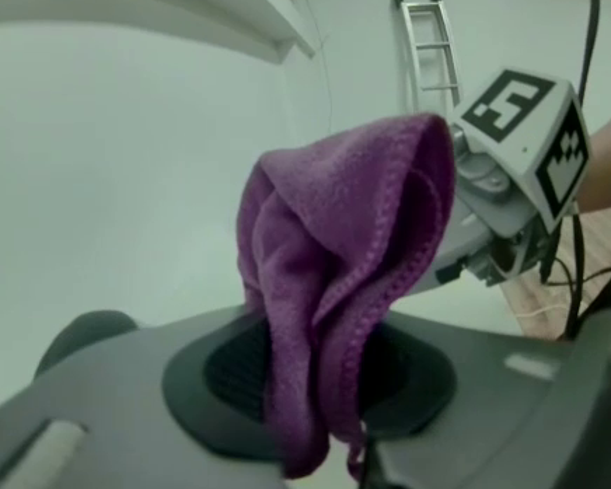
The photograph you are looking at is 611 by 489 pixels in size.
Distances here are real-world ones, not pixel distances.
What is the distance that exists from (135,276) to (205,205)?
0.22 meters

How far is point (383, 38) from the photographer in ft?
3.30

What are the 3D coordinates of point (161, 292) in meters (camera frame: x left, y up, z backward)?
(0.262, -0.097, -0.348)

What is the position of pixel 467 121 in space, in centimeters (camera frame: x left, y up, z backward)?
(-11.3, 7.9, -10.8)

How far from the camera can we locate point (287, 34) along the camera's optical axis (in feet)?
2.12

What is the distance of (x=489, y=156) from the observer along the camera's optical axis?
10.0 centimetres

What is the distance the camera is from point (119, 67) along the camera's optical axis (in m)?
0.19

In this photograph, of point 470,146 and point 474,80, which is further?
point 474,80

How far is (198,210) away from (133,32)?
374 millimetres

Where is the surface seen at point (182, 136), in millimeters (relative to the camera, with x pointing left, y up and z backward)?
(251, 211, -351)

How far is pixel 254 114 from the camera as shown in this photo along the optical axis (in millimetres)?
625

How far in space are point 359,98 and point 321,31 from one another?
0.56 metres

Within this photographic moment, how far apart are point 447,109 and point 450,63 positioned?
359 mm

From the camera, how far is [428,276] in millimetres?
115

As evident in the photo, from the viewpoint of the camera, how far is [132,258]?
11.21 inches

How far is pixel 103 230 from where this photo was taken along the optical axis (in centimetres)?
23.1

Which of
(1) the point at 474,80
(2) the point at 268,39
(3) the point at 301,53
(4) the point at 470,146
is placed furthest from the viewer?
(1) the point at 474,80

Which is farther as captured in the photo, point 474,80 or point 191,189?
point 474,80

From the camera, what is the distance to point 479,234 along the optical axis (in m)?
0.10

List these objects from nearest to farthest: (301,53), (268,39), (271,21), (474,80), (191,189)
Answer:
1. (191,189)
2. (271,21)
3. (268,39)
4. (301,53)
5. (474,80)

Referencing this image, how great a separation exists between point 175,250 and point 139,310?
13.0cm

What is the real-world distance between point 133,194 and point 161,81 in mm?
222

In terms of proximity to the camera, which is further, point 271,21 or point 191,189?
point 271,21
